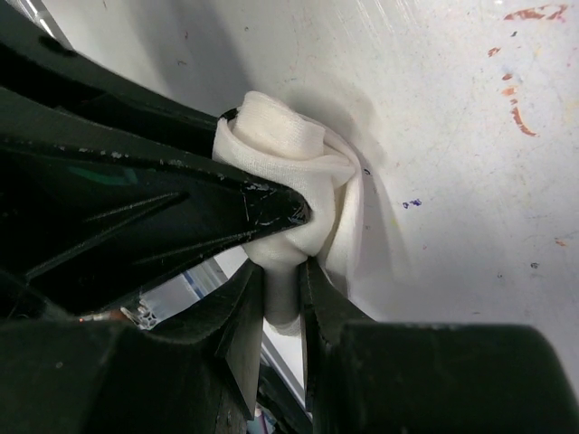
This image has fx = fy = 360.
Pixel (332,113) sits 10 centimetres from the camera.
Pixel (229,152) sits 10 centimetres from the camera.
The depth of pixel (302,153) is 10 centimetres.
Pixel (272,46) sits 11 centimetres from the camera.
